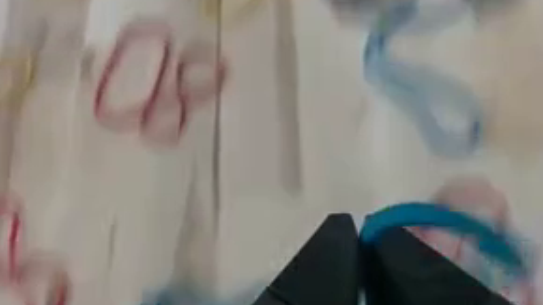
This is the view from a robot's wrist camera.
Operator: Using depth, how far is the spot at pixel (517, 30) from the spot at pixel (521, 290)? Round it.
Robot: 6 inches.
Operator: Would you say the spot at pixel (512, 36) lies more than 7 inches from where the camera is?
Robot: Yes.
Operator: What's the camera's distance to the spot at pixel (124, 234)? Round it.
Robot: 12 inches.
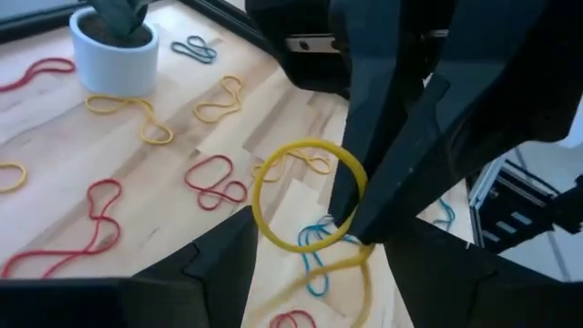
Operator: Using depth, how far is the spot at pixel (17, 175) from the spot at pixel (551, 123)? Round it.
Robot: 15 inches.
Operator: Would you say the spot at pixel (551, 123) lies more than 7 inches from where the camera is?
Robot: No.
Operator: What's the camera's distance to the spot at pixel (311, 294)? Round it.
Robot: 13 inches.
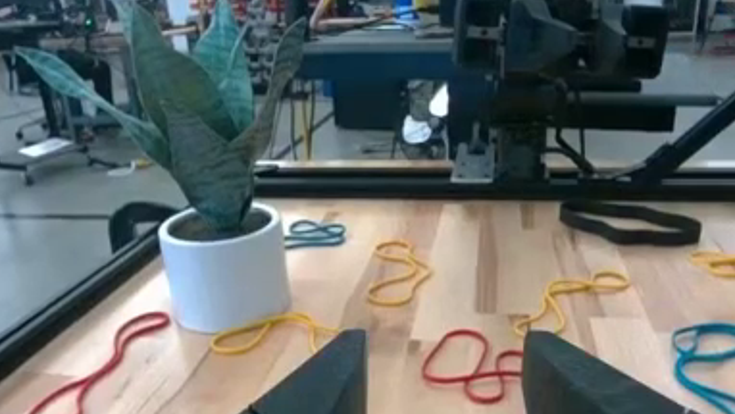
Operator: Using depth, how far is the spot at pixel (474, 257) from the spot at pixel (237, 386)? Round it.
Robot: 10 inches.
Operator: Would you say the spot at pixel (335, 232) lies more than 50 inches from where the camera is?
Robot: No.
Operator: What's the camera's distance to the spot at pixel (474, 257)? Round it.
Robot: 23 inches.
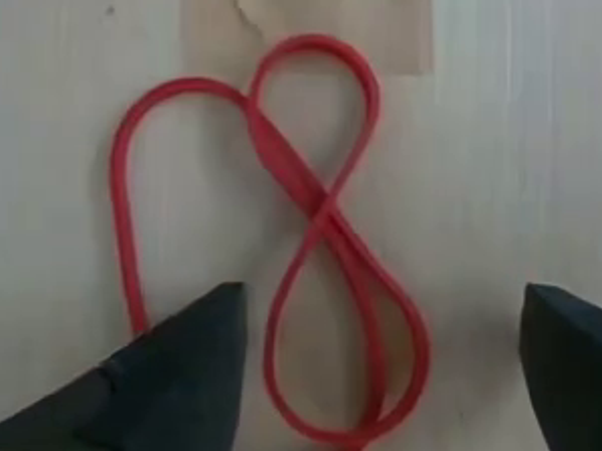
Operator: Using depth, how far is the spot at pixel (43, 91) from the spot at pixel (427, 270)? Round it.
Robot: 3 inches.
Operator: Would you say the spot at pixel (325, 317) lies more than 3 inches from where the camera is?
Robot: Yes.
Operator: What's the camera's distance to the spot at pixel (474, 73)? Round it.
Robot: 4 inches.
